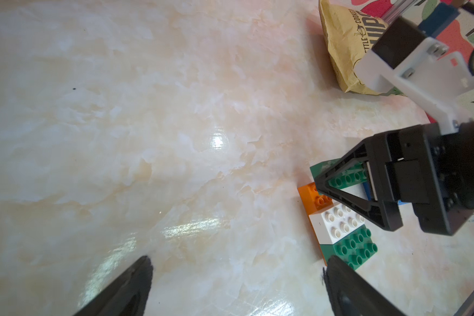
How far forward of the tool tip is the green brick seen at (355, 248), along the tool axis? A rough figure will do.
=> 7 cm from the fingertips.
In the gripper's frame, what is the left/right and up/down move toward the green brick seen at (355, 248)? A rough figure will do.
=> Move the gripper 12 cm to the right and 8 cm down.
